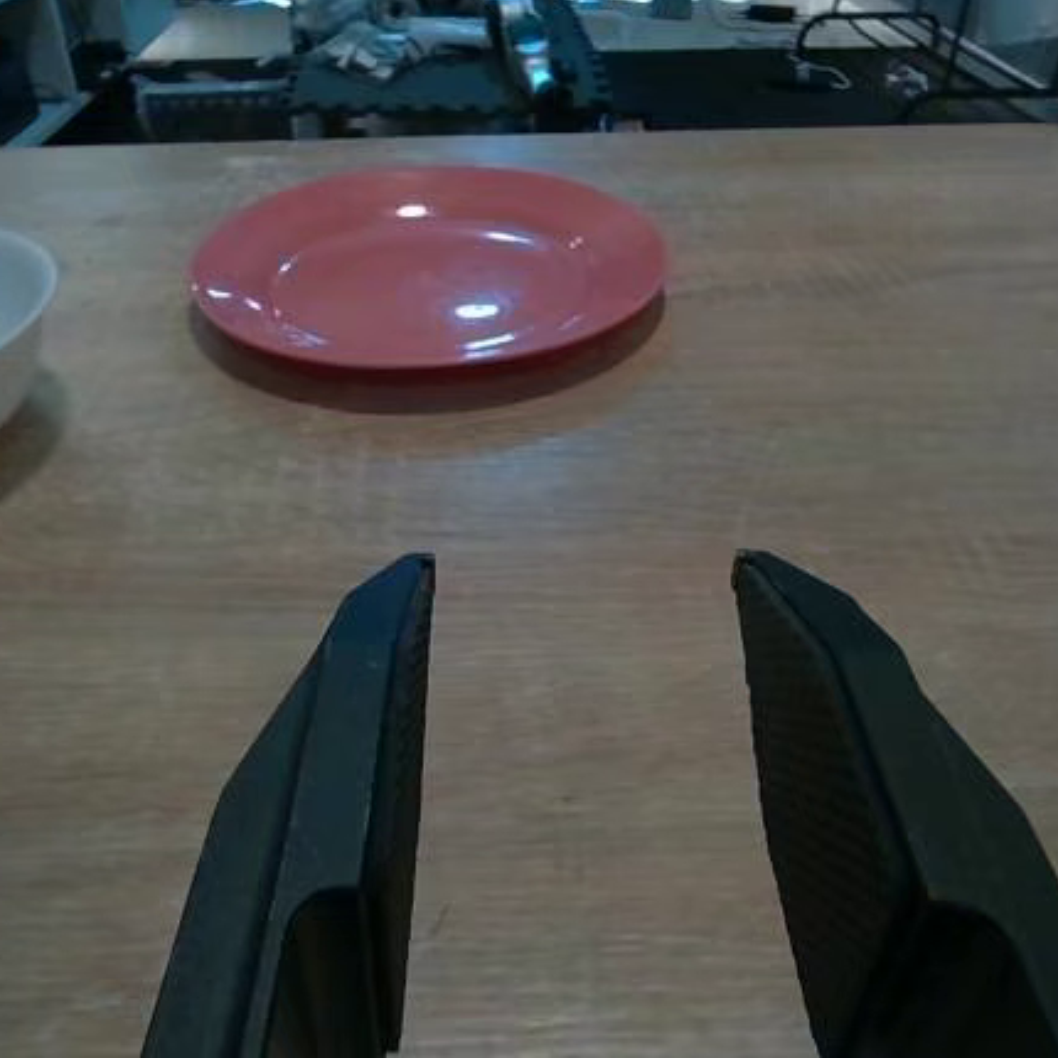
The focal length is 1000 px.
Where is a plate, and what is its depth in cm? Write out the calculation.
Position in the image: (389, 269)
Opposite edges: (193, 268), (665, 268)
Apparent size = 665 − 193 = 472 px
Actual size ≈ 19.4 cm
Distance from the camera = focal length × actual size / apparent size = 1000 × 19.4 / 472 = 41.1 cm
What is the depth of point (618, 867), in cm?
20.7
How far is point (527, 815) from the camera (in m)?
0.218
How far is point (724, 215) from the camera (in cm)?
49.0
